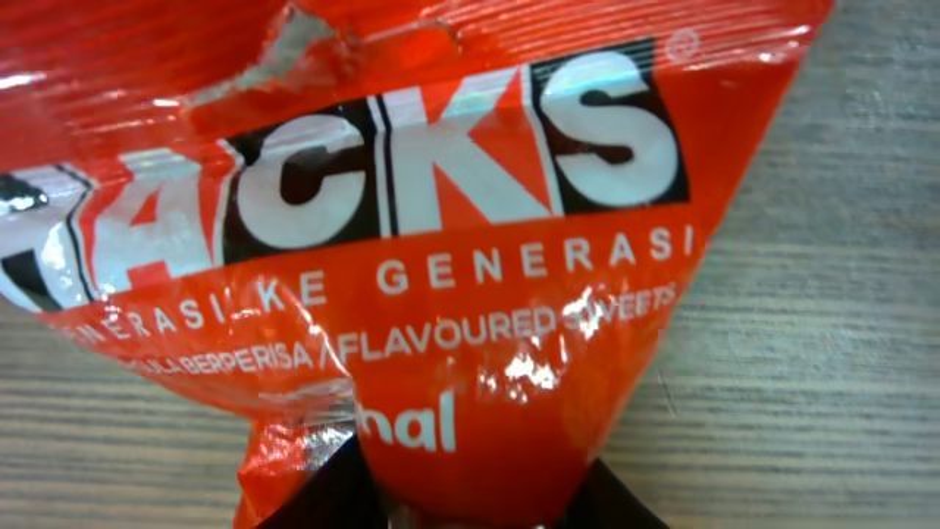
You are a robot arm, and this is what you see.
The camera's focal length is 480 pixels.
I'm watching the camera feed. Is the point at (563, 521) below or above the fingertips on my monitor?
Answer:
In the image, the point at (563, 521) is below the fingertips.
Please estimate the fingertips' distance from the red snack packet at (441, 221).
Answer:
Straight-line range from the fingertips to the red snack packet at (441, 221): 4.9 cm.
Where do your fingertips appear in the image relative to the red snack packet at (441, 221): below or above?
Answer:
In the image, the fingertips are below the red snack packet at (441, 221).
